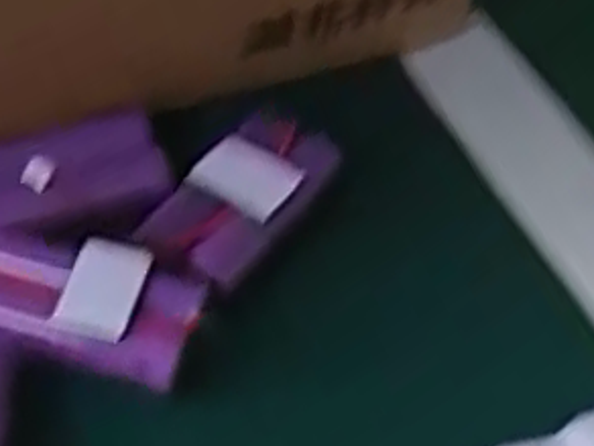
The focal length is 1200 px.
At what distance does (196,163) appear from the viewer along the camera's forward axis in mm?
379

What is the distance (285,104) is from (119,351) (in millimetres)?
116

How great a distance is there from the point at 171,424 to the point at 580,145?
19.4 cm

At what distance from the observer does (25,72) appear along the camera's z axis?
18.71 inches

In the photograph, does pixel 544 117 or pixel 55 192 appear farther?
pixel 544 117

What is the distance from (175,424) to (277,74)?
0.450 feet

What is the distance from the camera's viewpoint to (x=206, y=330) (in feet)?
1.154

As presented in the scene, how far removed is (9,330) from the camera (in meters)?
0.335

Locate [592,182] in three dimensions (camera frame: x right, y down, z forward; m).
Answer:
(0.104, -0.014, 0.428)

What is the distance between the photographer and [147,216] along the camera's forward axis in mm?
374

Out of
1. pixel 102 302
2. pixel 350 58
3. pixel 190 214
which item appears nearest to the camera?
pixel 102 302

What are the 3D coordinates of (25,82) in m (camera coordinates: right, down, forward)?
(-0.110, -0.057, 0.482)

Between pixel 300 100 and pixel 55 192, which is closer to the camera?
pixel 55 192

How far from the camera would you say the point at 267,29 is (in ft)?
1.307

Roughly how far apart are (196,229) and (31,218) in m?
0.050

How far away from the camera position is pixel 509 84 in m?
0.452

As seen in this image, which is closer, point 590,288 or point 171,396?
point 171,396

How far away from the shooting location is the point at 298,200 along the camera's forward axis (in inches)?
14.92

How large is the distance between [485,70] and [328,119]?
82mm

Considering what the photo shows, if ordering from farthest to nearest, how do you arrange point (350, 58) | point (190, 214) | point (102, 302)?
point (350, 58) → point (190, 214) → point (102, 302)

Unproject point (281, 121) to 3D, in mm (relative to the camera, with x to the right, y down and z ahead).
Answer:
(-5, -34, 402)

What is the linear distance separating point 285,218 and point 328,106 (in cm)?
5.1

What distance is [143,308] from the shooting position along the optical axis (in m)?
0.344
